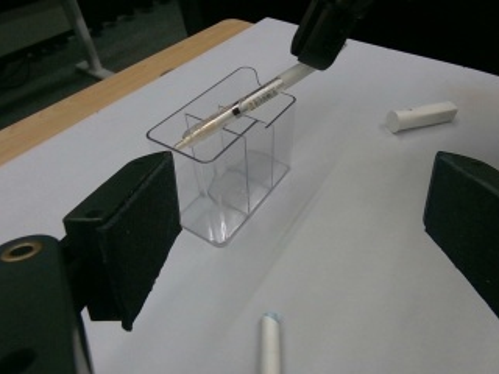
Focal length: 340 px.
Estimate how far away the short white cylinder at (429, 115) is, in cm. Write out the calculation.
Actual size ~ 9.5 cm
Opposite edges: (386, 123), (457, 110)
Size in pixels = sqrt((457 - 386)**2 + (123 - 110)**2) = 72 px
Distance from the camera = focal length * actual size / size in pixels = 340 * 9.5 / 72 = 44.9 cm
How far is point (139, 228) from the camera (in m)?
0.081
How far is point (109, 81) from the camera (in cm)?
53.2
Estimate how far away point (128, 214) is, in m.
0.075
